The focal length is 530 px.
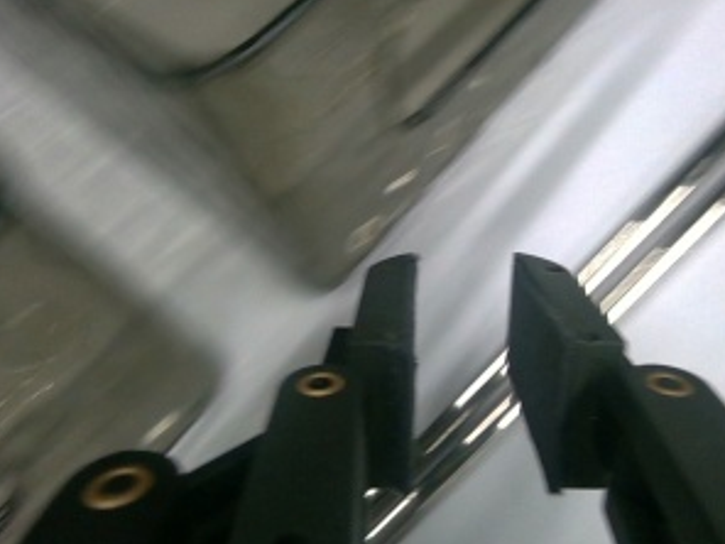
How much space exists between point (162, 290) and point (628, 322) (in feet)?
0.398

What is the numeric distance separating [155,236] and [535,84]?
0.122 metres

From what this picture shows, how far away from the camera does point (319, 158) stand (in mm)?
102

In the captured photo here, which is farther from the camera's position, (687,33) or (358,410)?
(687,33)

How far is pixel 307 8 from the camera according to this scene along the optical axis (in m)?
0.077

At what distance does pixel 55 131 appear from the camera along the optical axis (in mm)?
180

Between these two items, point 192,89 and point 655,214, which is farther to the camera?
point 655,214

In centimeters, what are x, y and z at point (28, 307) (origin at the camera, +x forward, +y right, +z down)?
(7.8, -4.6, 0.5)

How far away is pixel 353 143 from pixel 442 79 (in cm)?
2.9

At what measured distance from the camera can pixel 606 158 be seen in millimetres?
145

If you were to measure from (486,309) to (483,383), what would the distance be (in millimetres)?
19

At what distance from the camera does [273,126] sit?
8.7 centimetres

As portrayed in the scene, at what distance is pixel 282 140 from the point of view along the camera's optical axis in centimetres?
9.2

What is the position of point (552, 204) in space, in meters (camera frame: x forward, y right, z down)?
(0.142, 0.052, -0.019)

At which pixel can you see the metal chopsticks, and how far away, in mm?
[682,197], 136 mm

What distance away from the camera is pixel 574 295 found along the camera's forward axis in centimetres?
8.3

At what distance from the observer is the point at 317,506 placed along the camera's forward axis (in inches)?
2.03

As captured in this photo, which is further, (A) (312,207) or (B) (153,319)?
(B) (153,319)
